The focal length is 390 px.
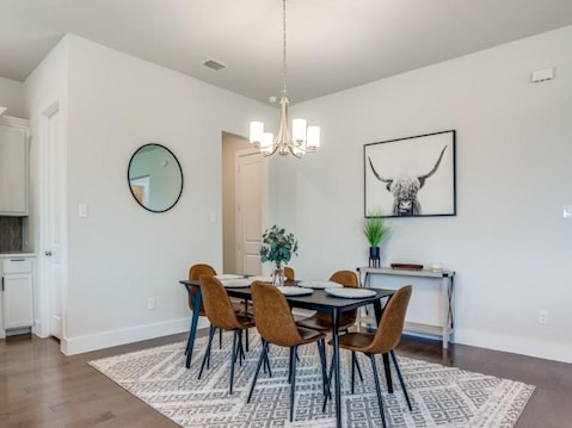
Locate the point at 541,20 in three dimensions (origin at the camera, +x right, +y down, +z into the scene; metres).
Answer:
(2.15, -1.62, 3.45)

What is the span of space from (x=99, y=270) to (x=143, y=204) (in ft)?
2.65

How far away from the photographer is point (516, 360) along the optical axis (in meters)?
3.39

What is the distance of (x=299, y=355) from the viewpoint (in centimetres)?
346

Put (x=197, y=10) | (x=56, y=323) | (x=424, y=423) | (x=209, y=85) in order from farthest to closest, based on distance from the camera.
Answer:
(x=209, y=85)
(x=56, y=323)
(x=197, y=10)
(x=424, y=423)

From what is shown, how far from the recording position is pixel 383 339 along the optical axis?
2218 mm

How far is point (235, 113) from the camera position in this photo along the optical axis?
5086mm

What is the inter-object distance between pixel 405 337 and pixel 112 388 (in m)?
2.96

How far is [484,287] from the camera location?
3.85m

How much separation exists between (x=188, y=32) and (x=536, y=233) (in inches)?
144

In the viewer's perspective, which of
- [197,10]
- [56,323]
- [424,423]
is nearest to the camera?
[424,423]

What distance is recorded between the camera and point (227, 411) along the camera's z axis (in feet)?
7.69

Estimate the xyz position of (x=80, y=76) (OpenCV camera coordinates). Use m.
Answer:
(-1.92, -1.27, 3.67)

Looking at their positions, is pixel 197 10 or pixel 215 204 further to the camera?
pixel 215 204

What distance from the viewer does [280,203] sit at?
5.63 m

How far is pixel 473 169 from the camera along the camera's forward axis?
3.98 meters

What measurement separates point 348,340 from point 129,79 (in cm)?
335

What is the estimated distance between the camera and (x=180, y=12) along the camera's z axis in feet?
10.7

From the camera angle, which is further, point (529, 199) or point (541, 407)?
point (529, 199)

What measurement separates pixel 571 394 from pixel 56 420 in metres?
3.38

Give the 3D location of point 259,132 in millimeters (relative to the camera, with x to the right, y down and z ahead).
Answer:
(-219, -656, 3223)

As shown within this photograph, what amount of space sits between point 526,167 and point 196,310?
3258mm

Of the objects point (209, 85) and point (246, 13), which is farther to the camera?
point (209, 85)
